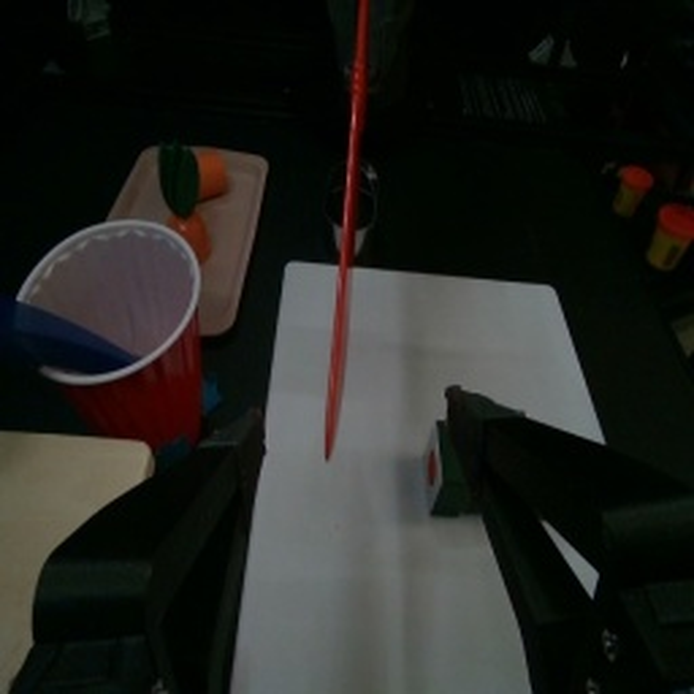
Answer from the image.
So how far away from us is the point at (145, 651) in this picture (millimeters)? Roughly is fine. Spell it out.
sixty-eight millimetres
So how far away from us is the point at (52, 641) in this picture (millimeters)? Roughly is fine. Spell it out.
sixty-eight millimetres
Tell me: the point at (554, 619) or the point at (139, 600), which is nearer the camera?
the point at (139, 600)
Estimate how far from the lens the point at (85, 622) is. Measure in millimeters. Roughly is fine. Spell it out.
sixty-nine millimetres
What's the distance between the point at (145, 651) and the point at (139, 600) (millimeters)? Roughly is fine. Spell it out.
six millimetres
